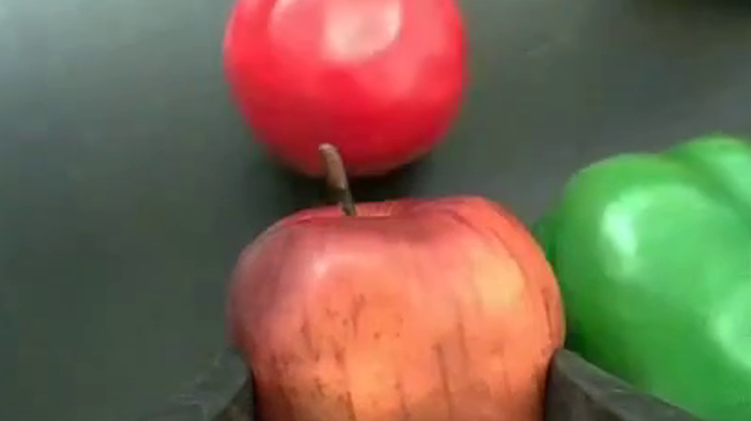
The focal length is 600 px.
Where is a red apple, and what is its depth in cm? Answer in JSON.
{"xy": [396, 313], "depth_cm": 8.8}
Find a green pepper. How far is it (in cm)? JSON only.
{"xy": [726, 291], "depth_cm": 12.2}
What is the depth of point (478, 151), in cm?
20.4
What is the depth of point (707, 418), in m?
0.121
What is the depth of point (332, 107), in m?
0.148
